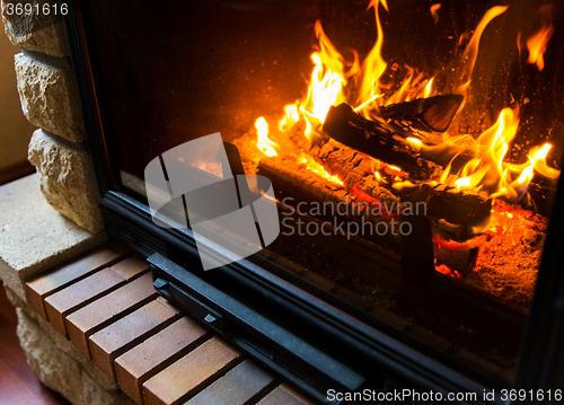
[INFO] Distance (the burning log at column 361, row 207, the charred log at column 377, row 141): 11.2 cm.
